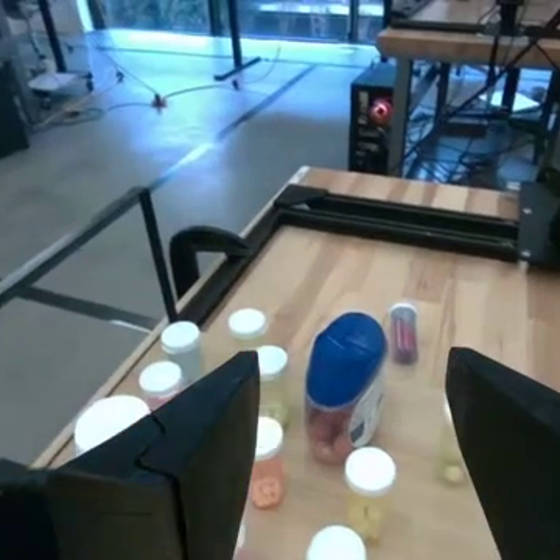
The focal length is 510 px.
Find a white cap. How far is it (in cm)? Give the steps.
Pixel: (369, 469)
Opposite edges: (346, 471), (395, 471)
Apparent size = 395 - 346 = 49 px
True size ≈ 2.6 cm
Distance = focal length × true size / apparent size = 510 × 2.6 / 49 = 27.1 cm
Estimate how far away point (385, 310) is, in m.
0.538
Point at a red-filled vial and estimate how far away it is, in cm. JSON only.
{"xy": [403, 311], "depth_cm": 49.9}
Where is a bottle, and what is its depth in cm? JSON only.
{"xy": [182, 335], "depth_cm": 35.3}
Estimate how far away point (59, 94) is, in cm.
383.1
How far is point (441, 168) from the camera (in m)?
2.534
